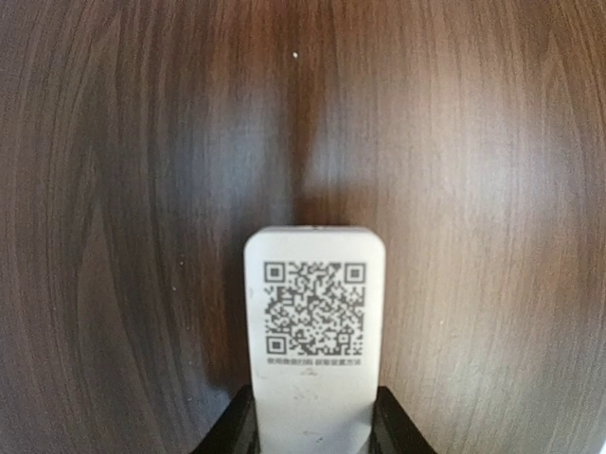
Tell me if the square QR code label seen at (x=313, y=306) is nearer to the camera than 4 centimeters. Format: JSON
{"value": false}
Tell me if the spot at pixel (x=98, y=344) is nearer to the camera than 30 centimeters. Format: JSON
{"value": true}
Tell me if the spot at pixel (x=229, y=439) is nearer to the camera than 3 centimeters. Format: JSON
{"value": false}
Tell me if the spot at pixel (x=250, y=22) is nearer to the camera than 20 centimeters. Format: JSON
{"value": true}
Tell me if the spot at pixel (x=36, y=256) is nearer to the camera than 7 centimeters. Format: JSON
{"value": false}
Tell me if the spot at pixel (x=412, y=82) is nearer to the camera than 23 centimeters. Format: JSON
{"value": true}
